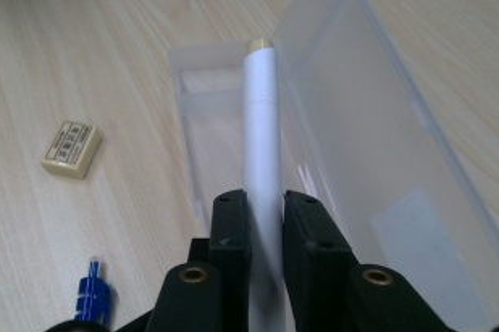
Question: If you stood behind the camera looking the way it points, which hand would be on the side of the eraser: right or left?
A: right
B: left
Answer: B

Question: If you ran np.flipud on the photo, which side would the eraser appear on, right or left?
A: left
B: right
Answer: A

